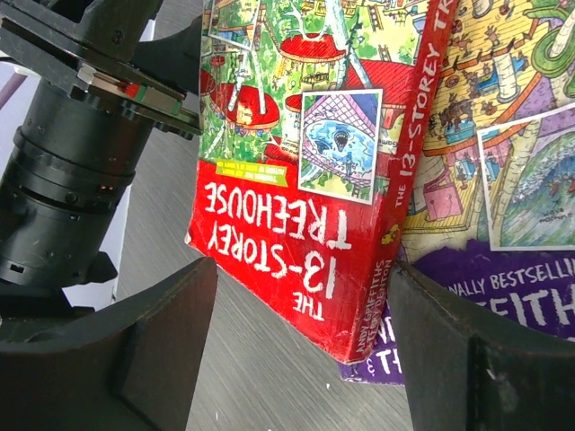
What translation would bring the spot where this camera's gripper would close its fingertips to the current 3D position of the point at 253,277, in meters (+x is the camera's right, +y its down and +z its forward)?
(-0.020, 0.008, 0.030)

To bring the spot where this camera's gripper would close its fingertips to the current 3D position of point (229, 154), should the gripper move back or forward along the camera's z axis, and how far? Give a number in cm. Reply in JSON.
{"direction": "forward", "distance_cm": 4.1}

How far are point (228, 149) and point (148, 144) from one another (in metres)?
0.205

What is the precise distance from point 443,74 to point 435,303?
8.2cm

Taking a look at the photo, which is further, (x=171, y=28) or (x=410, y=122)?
(x=171, y=28)

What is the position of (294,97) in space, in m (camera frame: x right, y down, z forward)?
(0.003, -0.047, 0.155)

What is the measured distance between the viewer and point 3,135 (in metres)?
0.387

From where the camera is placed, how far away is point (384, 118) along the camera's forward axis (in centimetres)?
12.6

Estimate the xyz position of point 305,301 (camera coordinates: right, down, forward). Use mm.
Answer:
(8, 34, 155)

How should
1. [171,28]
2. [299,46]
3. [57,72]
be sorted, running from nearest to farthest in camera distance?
[299,46] < [57,72] < [171,28]

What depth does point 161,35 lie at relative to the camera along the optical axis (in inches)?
13.60

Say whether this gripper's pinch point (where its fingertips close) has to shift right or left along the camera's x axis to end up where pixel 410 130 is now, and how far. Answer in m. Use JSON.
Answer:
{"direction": "right", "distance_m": 0.035}

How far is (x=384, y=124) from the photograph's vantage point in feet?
0.414

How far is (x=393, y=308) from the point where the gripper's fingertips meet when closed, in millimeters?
38

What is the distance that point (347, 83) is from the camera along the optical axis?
0.136m

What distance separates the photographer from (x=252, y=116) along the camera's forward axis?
17.6 cm

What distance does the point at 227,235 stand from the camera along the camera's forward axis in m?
0.194

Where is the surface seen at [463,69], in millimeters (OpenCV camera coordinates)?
(60, -50, 129)

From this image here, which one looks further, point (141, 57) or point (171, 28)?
point (171, 28)

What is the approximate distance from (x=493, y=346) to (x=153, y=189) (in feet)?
1.123

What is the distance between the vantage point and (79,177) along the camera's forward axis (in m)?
0.198

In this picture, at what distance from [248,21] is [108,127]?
0.085 m

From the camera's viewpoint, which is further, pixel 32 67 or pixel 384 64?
pixel 32 67

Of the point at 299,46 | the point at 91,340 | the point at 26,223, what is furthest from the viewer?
the point at 26,223

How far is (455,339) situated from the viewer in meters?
0.081

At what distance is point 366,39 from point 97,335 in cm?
11.7

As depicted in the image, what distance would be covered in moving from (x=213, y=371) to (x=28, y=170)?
193 millimetres
